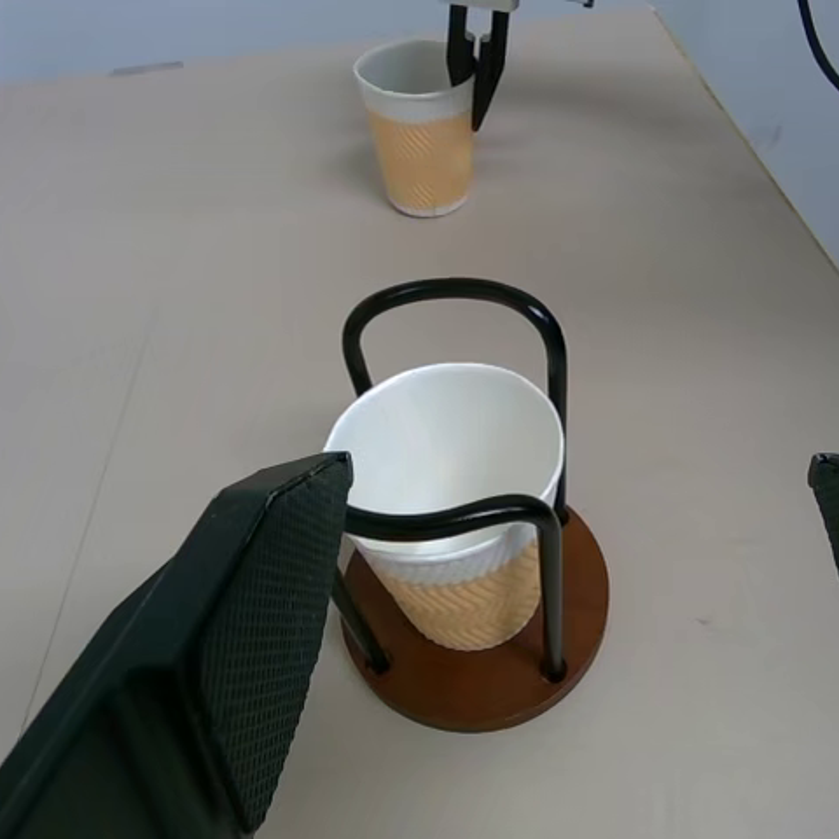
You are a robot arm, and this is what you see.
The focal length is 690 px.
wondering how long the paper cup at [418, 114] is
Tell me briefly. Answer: Around 0.109 metres long.
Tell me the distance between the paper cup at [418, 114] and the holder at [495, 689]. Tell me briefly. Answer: Around 0.300 metres, point to point.
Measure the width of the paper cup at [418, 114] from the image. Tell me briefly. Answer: Around 0.058 metres across.
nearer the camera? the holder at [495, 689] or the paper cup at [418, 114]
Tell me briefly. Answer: Closer: the holder
